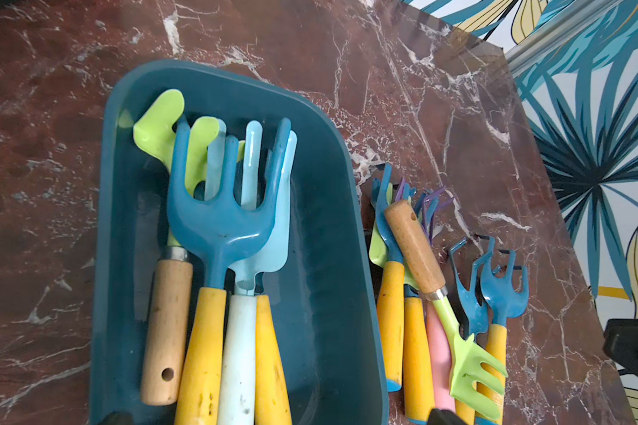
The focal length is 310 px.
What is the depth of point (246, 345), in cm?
19.7
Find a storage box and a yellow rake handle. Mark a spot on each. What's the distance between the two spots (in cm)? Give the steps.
Storage box: pixel (321, 331), depth ≈ 25.2 cm
Yellow rake handle: pixel (196, 384), depth ≈ 17.8 cm
Difference in the image plane ≈ 8.2 cm
Depth difference = 25.2 - 17.8 = 7.4 cm
Distance = √(difference in the image plane² + depth difference²) = √(8.2² + 7.4²) = 11.0 cm
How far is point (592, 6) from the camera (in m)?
0.521
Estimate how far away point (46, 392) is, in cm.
17.4
